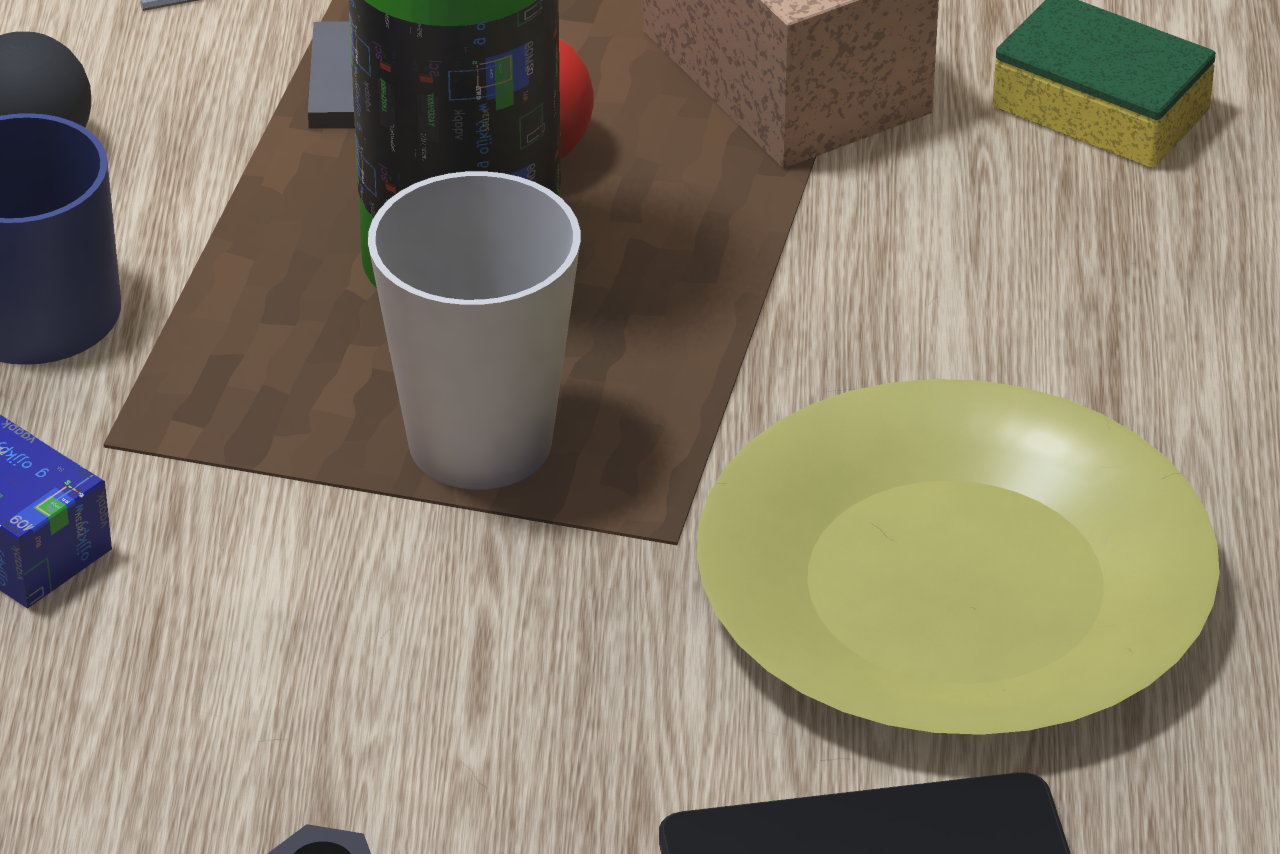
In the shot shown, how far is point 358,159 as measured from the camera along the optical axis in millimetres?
1896

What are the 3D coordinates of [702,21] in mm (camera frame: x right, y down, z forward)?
(28, -184, 2010)

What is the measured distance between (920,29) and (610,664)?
382 mm

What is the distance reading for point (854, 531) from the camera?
180.6cm

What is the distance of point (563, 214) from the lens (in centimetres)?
179.3

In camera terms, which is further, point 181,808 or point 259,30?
point 259,30

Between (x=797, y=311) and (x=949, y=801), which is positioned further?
(x=797, y=311)

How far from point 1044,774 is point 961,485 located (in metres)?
0.164

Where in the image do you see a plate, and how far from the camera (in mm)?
[958, 556], 1795 mm

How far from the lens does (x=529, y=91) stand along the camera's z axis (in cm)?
184.9

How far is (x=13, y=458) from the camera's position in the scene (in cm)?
178.7

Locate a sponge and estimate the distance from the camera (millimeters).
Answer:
(1104, 79), 1988 millimeters

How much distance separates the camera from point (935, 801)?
1686mm

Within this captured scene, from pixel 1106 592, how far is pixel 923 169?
11.34 inches

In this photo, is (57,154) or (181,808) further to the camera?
(57,154)

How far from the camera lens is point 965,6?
2.087 m

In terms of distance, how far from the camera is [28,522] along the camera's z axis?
1.758m

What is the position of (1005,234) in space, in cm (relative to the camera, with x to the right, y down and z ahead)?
(16.2, -8.5, 195.8)

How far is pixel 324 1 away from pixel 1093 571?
20.39 inches
